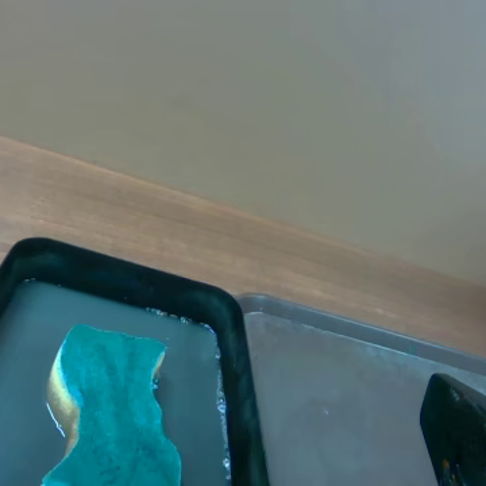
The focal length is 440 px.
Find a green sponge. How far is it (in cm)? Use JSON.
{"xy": [120, 452], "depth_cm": 22.6}
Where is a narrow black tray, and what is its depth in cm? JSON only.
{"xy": [43, 261], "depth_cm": 35.1}
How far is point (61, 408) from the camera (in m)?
0.256
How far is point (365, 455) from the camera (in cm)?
33.0
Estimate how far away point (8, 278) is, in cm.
33.1
